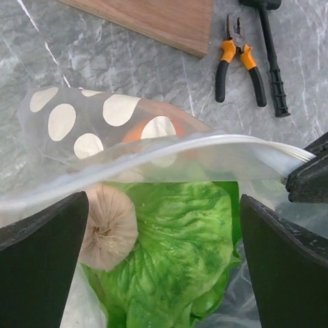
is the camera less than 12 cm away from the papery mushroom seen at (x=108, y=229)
No.

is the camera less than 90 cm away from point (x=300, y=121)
Yes.

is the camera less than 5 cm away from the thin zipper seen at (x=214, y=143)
No.

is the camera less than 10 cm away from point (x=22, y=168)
No.

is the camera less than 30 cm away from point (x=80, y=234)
Yes.

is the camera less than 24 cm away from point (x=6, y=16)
No.

